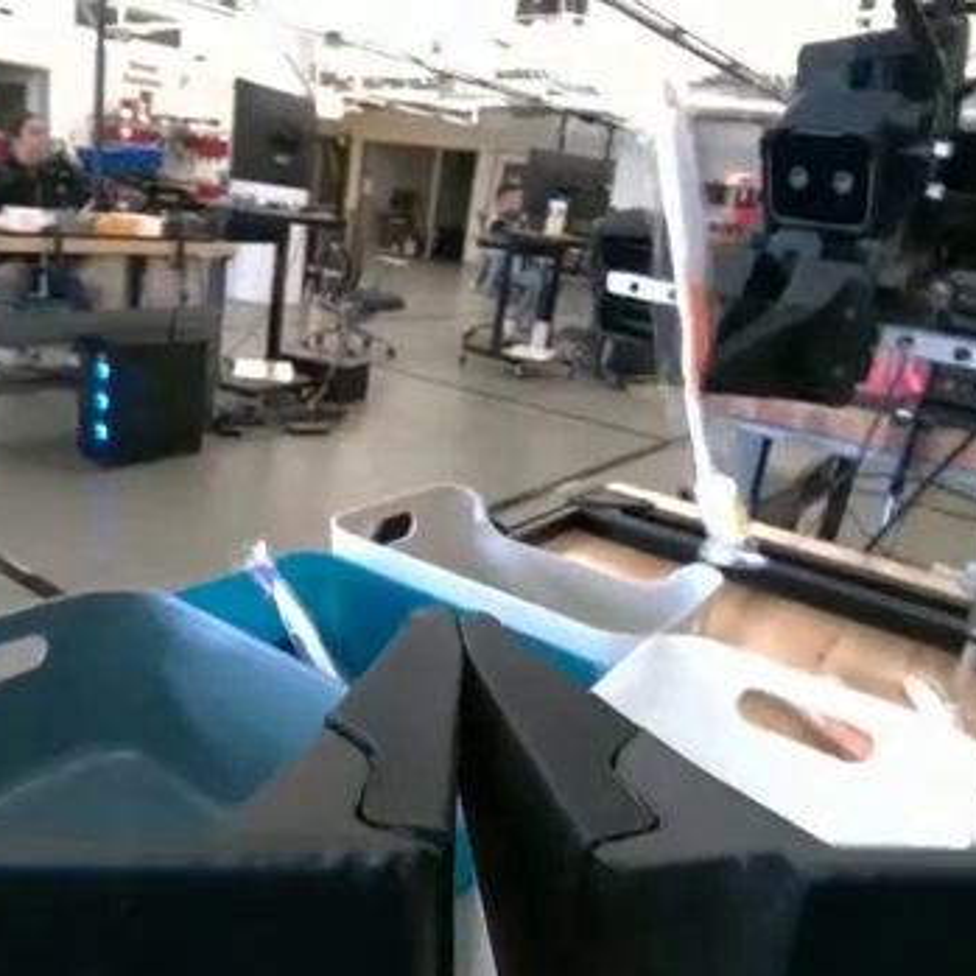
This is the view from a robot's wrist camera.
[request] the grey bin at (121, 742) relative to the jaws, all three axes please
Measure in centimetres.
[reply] left 12.5, down 18.6, forward 25.6
